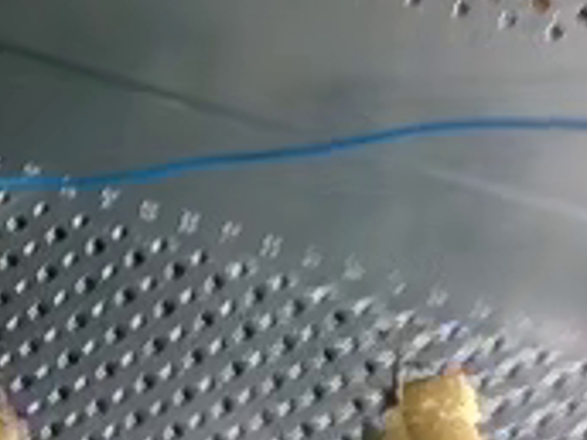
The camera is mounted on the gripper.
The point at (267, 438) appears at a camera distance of 496 millimeters.
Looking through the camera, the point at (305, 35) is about 461 millimeters away.
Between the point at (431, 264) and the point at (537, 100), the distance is 84 millimeters.
